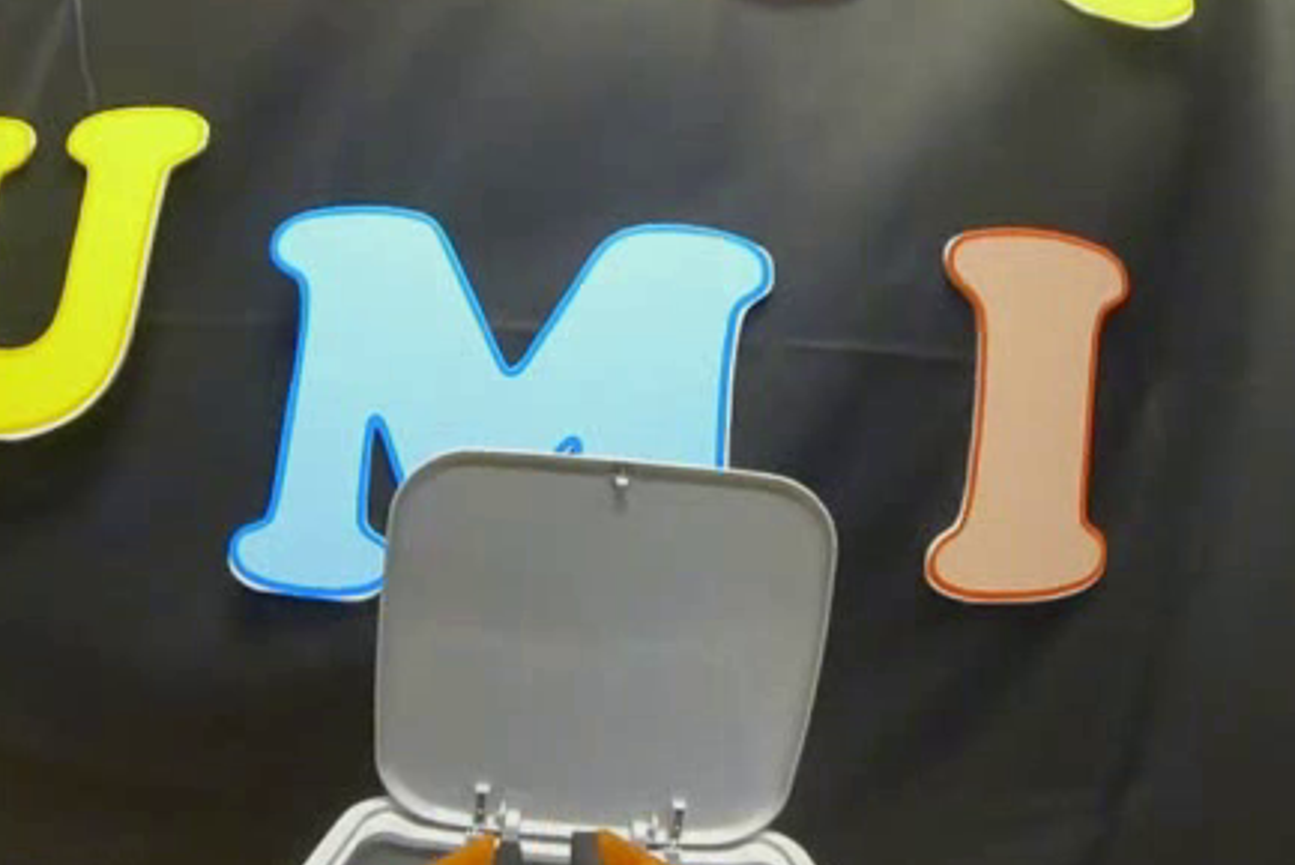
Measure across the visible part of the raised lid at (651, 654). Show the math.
Real span ≈ 19.5 cm
Endpoints: (378, 627), (822, 671)
Span in pixels = √((822 - 378)² + (671 - 627)²) = 446 px
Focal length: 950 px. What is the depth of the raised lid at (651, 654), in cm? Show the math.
Distance from the camera = focal length × real span / span in pixels = 950 × 19.5 / 446 = 41.5 cm
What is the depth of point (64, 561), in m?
0.638
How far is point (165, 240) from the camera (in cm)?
66.1
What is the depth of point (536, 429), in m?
0.617
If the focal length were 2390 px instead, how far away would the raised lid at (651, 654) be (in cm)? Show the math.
Distance from the camera = focal length × real span / span in pixels = 2390 × 19.5 / 446 = 104.5 cm
